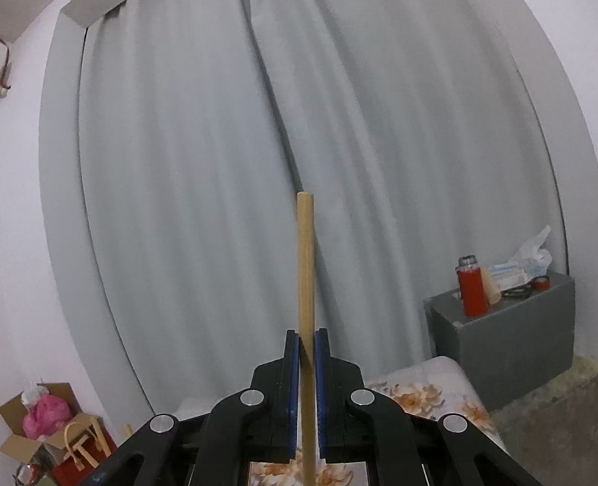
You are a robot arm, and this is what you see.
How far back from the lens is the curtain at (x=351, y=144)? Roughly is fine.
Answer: Approximately 969 mm.
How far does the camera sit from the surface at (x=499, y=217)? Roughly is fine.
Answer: Estimated at 1030 mm.
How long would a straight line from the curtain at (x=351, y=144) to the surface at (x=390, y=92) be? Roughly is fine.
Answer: 327 mm
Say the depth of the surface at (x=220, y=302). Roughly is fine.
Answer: Maybe 1098 mm.
